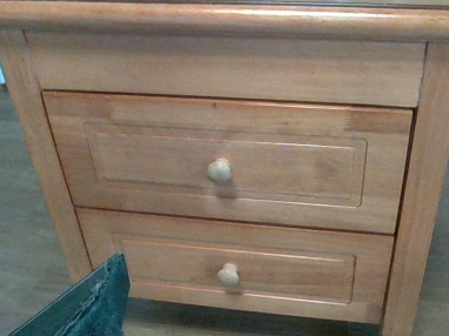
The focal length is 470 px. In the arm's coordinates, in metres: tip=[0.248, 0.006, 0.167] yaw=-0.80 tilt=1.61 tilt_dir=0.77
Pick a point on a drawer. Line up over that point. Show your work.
Drawer: pixel (283, 161)
Going straight down, the gripper lands: below the image
Error right in the image ≈ -0.004 m
Error up in the image ≈ 0.340 m
Image right, in the arm's axes = (cos(yaw), sin(yaw)) = (cos(-0.80), sin(-0.80)) = (0.697, -0.717)
Image up, in the arm's axes = (-sin(yaw), cos(yaw)) = (0.717, 0.697)
Move = error right × image right + error up × image up = -0.004 × (0.697, -0.717) + 0.340 × (0.717, 0.697) = (0.241, 0.240) m
Goal = tip + move = (0.248, 0.006) + (0.241, 0.240) = (0.489, 0.246) m
Distance to move = √(0.241² + 0.240²) = 0.340 m
Already lined up (within 0.02 m)? 0.340 ≥ 0.02, so no
